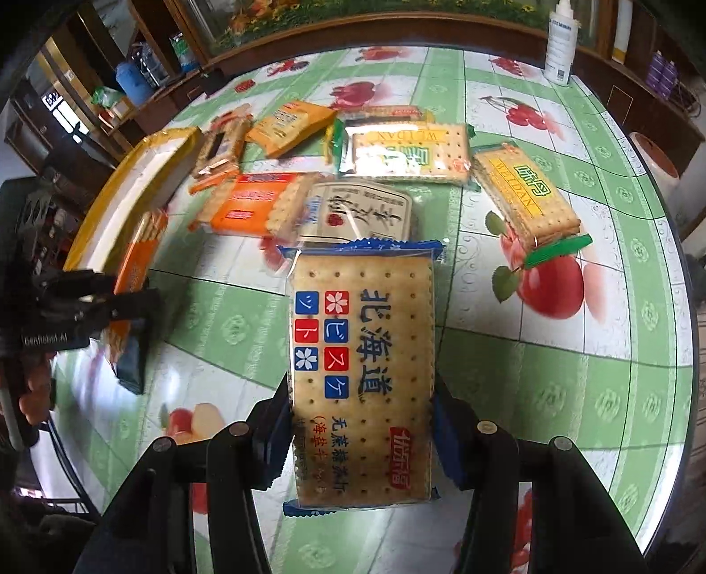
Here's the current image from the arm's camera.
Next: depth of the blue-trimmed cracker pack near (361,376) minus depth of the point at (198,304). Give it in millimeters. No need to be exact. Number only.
-96
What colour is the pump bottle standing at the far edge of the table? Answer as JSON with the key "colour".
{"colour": "white"}
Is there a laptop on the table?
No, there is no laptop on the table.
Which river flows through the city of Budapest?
The Danube
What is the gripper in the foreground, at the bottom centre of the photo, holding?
It is holding a clear-wrapped pack of crackers with blue ends.
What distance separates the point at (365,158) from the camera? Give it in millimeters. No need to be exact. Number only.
181
